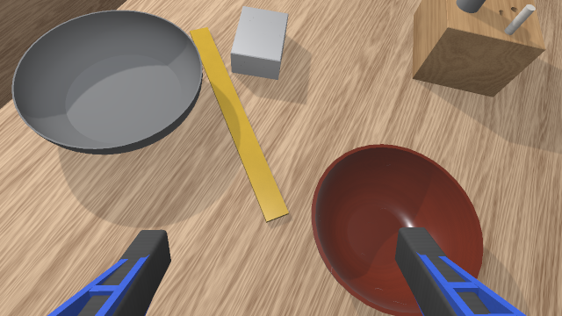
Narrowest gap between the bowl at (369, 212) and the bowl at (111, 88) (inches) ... 4.9 in
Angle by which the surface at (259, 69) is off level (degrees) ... 90°
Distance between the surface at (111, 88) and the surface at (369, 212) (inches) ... 10.7 in
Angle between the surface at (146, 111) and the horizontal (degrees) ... 0°
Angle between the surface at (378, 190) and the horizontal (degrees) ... 39°
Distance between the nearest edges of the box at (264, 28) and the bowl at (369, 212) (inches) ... 4.8 in
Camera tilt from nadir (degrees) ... 27°
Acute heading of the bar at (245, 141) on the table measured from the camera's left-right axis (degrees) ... 67°
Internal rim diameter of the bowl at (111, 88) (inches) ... 6.0 in
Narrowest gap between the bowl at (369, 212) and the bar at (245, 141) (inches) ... 1.1 in
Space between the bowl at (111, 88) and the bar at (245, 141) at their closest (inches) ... 0.8 in
